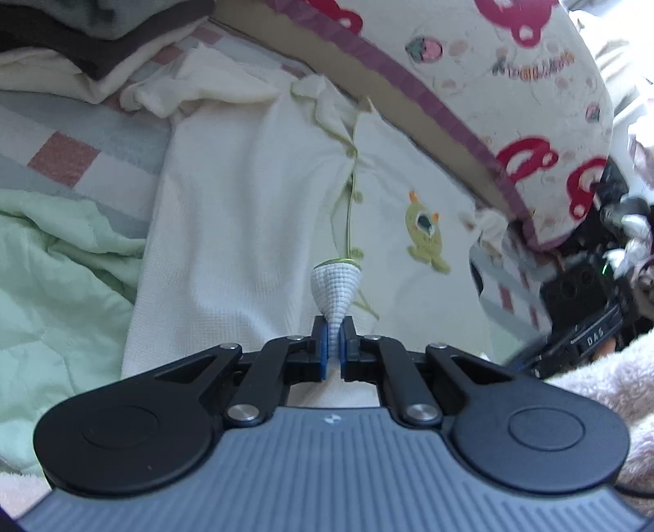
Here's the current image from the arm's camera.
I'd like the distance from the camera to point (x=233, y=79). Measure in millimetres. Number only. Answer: 324
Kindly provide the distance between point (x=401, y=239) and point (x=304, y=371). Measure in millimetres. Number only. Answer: 359
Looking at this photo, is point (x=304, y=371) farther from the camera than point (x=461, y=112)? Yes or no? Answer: No.
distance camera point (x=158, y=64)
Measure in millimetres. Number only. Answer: 319
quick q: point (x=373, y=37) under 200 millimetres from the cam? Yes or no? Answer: No.
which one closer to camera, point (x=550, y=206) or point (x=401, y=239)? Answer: point (x=401, y=239)
